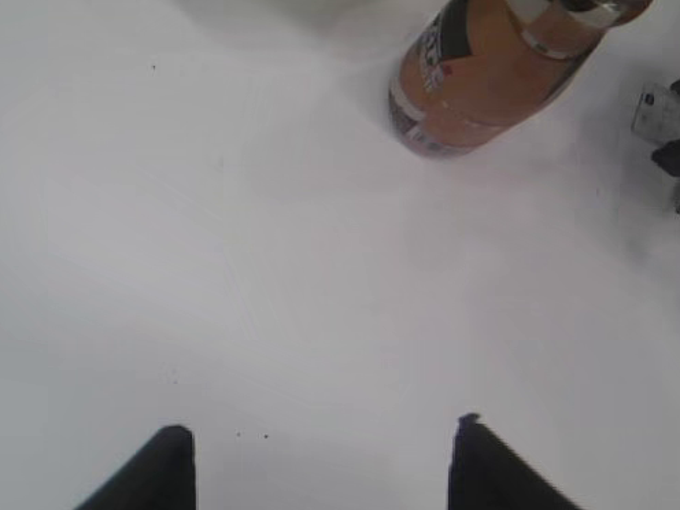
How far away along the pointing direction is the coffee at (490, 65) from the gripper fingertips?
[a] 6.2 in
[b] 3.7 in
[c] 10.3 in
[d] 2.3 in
a
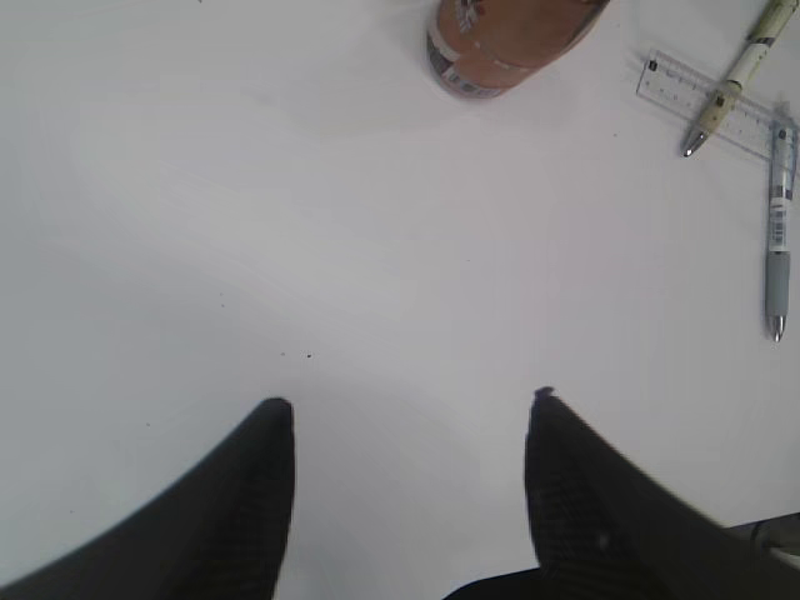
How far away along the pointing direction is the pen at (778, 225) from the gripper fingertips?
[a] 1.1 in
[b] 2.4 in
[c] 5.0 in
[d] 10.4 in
d
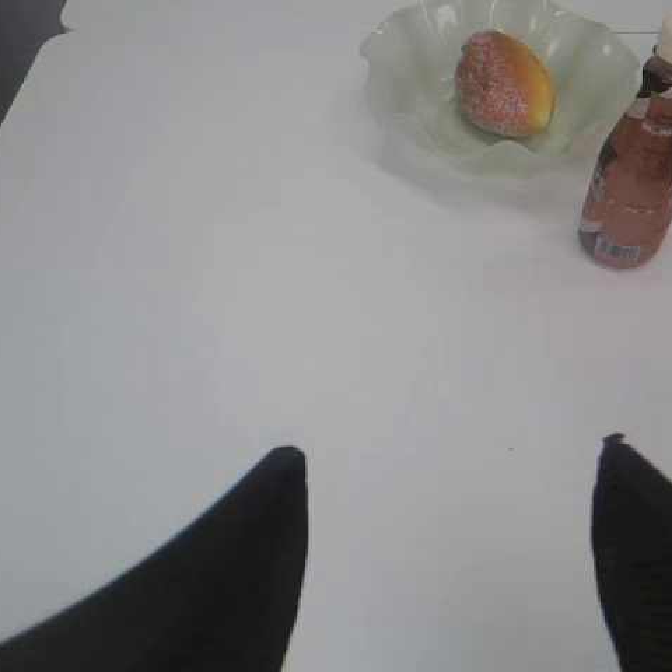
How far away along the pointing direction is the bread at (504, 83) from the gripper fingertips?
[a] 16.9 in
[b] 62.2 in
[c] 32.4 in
a
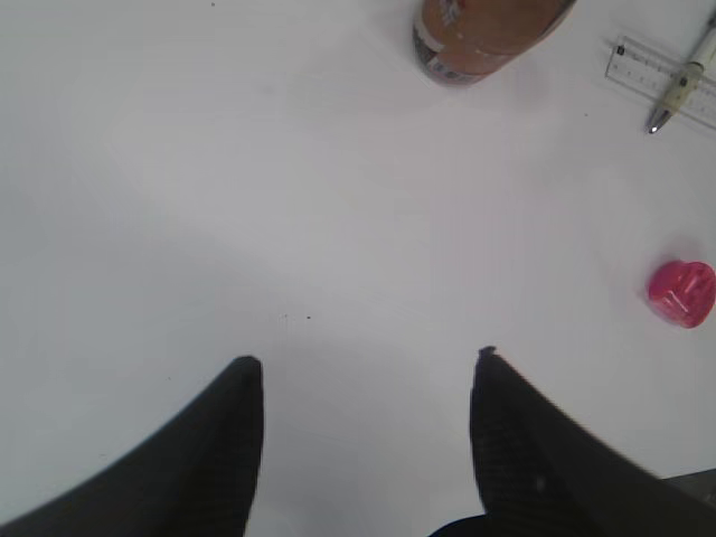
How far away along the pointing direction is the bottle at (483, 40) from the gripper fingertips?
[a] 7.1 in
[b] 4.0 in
a
